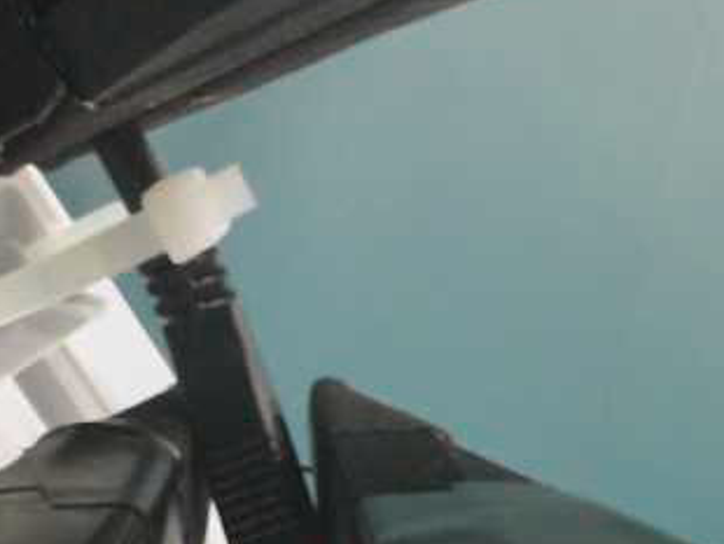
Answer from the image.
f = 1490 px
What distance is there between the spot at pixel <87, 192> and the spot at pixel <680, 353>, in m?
Estimated: 0.119 m.
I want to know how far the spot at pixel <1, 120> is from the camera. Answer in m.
0.127 m.
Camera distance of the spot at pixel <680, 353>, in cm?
About 27.4 cm.
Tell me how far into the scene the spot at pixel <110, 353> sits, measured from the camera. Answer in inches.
Close to 7.2 in.
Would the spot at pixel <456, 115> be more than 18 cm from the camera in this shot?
yep
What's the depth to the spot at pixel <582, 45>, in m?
Approximately 0.272 m.
